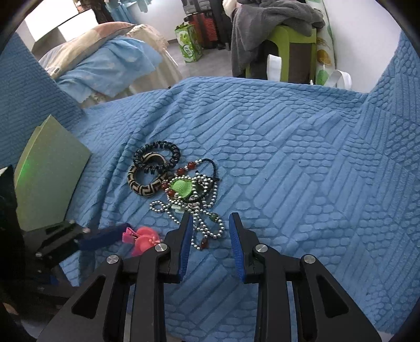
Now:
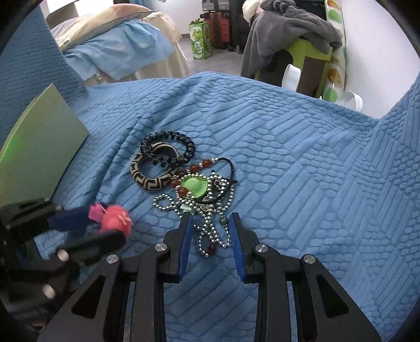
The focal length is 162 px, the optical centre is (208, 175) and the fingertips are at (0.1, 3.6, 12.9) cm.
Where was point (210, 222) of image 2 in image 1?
[198, 217]
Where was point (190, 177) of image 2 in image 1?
[177, 180]
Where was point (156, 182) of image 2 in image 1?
[149, 188]
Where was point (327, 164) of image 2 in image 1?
[313, 148]
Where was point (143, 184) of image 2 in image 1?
[139, 191]
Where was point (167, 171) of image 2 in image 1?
[158, 177]
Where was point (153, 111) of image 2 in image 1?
[143, 125]
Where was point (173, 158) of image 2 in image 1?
[160, 165]
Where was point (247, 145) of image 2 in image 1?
[228, 143]
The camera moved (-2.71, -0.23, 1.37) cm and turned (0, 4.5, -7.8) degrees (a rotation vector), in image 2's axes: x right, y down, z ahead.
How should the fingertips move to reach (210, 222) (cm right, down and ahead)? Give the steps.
In image 1: (198, 217)
Lens distortion: small
Without the rotation = (198, 217) rotated by (0, -4.5, 7.8) degrees = (179, 215)
Parallax in x = 179 - 210 = -31 px
Pixels from centre = 179 - 208 = -29 px
Depth = (focal length * move right - pixels from centre * move ahead) / parallax = (162 * (-2.71) - (-29) * 1.37) / (-31) = (-439.02 - (-39.73)) / (-31) = -399.29 / (-31) = 12.9 cm
Right of the camera = (x - centre x) * depth / focal length = (210 - 208) * 12.9 / 162 = 0.2 cm
Down from the camera = (y - centre y) * depth / focal length = (222 - 175) * 12.9 / 162 = 3.7 cm
Offset = (right, down, depth) - fingertips = (0.2, 3.7, 12.9) - (0.1, 3.6, 12.9) = (0.1, 0.1, 0.0) cm
Is that point where the fingertips would close? yes
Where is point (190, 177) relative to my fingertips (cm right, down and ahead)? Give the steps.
In image 1: (177, 180)
Lens distortion: small
Without the rotation = (177, 180) rotated by (0, -4.5, 7.8) degrees = (163, 175)
Parallax in x = 163 - 190 = -27 px
Pixels from centre = 163 - 208 = -45 px
Depth = (focal length * move right - pixels from centre * move ahead) / parallax = (162 * (-2.71) - (-45) * 1.37) / (-27) = (-439.02 - (-61.65)) / (-27) = -377.37 / (-27) = 14.0 cm
Right of the camera = (x - centre x) * depth / focal length = (190 - 208) * 14.0 / 162 = -1.6 cm
Down from the camera = (y - centre y) * depth / focal length = (177 - 175) * 14.0 / 162 = 0.2 cm
Offset = (right, down, depth) - fingertips = (-1.6, 0.2, 14.0) - (0.1, 3.6, 12.9) = (-1.7, -3.4, 1.1) cm
Is that point where the fingertips would close? no
